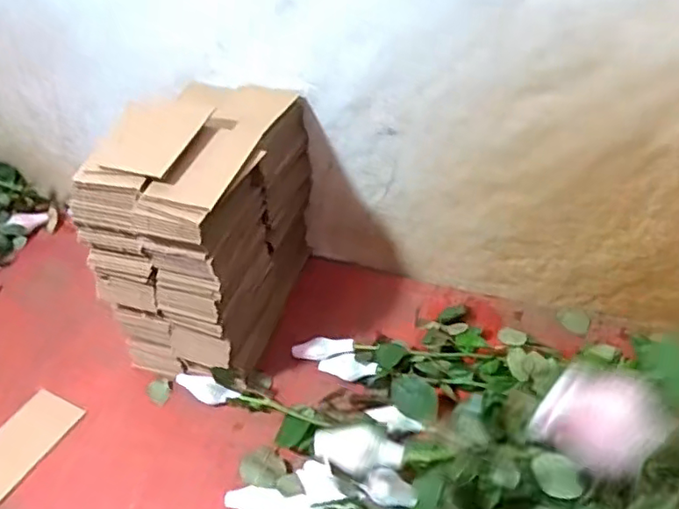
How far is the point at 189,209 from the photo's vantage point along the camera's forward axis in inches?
24.41

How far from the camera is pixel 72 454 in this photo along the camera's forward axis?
0.717 metres

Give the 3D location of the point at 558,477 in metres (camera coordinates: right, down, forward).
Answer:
(0.184, 0.188, 0.506)

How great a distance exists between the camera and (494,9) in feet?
2.200

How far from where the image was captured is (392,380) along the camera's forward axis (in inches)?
29.02

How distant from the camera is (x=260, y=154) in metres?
0.693

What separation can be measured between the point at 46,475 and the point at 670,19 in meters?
0.831

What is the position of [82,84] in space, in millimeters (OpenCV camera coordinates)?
(-395, -261, 925)

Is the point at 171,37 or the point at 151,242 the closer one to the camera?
the point at 151,242

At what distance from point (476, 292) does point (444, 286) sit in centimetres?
5.0

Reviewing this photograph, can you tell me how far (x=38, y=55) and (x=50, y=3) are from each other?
8.9 cm

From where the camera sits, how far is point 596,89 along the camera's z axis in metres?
0.671

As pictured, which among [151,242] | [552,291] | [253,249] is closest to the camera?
[151,242]

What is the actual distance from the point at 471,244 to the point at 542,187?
0.135 m

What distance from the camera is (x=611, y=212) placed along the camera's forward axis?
762 millimetres

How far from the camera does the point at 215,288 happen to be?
26.63 inches

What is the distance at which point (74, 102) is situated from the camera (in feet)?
3.119

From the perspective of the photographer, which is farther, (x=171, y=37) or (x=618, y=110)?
(x=171, y=37)

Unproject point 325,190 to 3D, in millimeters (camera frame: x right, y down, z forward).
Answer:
(-22, -96, 906)

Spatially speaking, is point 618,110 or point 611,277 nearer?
point 618,110

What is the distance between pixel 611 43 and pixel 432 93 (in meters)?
0.210

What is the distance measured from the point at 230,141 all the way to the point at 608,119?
1.441ft

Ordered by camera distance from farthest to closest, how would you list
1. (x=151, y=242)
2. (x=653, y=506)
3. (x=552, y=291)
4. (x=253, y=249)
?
(x=552, y=291), (x=253, y=249), (x=151, y=242), (x=653, y=506)
